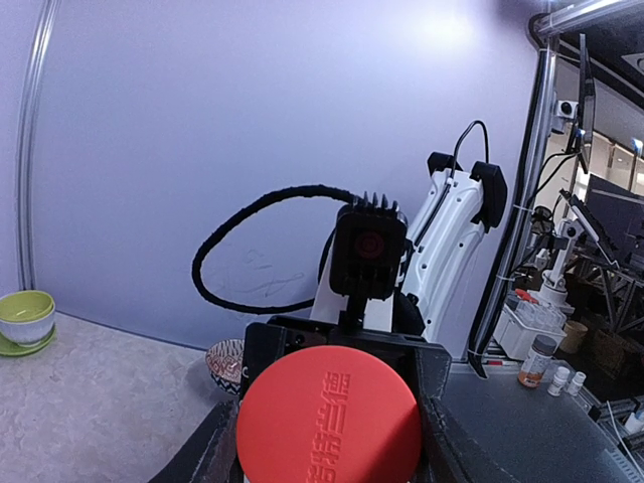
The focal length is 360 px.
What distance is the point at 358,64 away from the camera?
565 millimetres

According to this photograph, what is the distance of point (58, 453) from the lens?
0.950 ft

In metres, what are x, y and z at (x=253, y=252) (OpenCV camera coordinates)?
(-0.128, 0.018, 0.641)

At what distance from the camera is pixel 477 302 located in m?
0.70

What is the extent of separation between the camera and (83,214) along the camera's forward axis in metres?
0.60

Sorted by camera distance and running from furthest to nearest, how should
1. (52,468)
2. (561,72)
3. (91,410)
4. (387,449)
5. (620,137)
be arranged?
(620,137), (561,72), (91,410), (52,468), (387,449)

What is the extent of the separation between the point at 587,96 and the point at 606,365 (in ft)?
9.66

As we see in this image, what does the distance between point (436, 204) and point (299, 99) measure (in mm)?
313

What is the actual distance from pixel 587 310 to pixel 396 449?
4.15 meters

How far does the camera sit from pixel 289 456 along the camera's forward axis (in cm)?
8.1

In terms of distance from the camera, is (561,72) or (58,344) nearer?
(58,344)

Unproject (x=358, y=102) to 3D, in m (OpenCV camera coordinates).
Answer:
(0.061, -0.242, 0.582)

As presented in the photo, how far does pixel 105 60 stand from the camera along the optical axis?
1.743 ft

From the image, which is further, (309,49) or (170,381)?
(309,49)

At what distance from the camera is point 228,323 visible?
675 mm

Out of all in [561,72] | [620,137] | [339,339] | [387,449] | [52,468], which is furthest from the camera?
[620,137]

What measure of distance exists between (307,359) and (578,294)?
4245mm

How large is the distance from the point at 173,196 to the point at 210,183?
0.08 meters

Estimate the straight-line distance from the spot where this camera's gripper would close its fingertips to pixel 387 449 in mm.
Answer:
21

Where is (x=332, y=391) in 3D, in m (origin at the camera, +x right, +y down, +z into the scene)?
(0.002, 0.041, 0.091)

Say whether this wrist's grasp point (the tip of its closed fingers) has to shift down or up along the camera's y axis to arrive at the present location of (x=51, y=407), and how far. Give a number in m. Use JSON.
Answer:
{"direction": "down", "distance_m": 0.177}

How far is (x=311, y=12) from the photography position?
1.756 ft

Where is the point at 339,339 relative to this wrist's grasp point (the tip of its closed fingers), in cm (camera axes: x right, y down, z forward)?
(0.8, 0.4, 10.1)

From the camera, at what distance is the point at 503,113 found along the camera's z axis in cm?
59.5

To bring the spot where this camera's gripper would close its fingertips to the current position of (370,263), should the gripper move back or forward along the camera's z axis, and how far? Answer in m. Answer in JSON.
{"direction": "forward", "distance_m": 0.085}

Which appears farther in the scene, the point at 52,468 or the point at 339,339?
the point at 52,468

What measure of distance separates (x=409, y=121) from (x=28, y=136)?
766 mm
